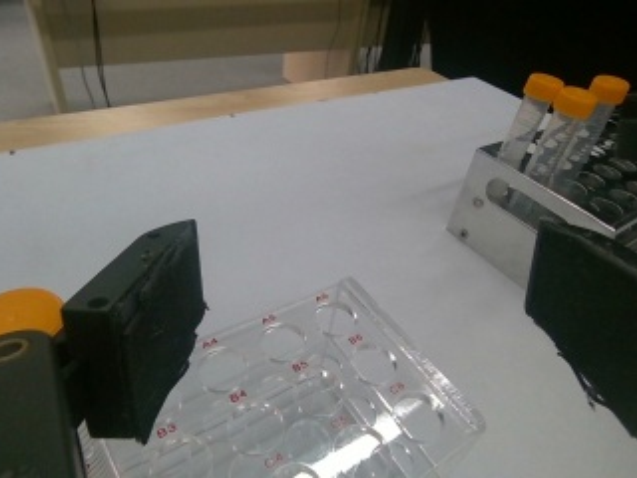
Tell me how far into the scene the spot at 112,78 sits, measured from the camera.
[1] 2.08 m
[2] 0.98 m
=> [1]
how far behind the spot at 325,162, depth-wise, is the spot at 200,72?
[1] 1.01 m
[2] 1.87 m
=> [2]
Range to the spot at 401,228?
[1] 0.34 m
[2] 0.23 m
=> [1]
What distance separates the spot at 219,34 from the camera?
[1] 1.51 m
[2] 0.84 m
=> [1]
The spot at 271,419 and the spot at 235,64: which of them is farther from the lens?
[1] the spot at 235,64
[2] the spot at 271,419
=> [1]
